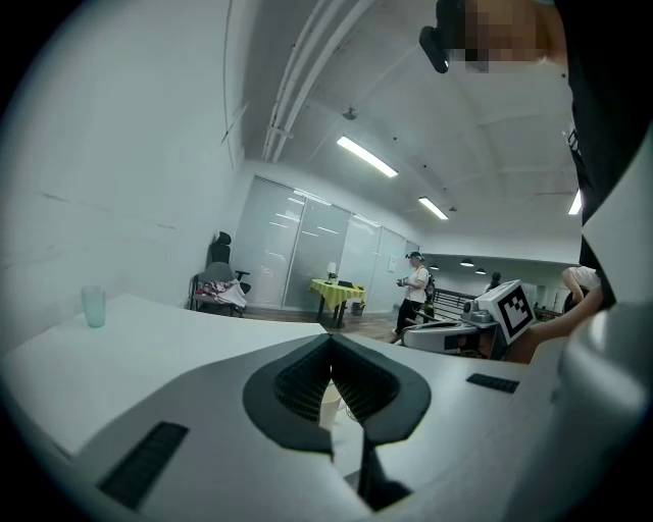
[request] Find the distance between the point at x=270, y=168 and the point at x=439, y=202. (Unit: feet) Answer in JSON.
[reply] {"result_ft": 14.0}
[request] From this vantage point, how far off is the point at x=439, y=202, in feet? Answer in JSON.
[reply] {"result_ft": 11.7}
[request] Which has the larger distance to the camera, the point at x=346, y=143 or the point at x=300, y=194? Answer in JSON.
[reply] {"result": "point at x=300, y=194"}
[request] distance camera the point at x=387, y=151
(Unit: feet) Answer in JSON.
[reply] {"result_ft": 8.2}
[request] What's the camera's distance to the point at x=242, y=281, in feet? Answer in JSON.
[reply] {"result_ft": 7.9}
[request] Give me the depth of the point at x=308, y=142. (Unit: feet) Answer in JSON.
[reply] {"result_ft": 8.6}
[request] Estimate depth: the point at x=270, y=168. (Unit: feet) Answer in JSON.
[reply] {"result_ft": 8.0}
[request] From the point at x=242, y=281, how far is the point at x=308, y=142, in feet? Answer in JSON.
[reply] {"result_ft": 9.7}
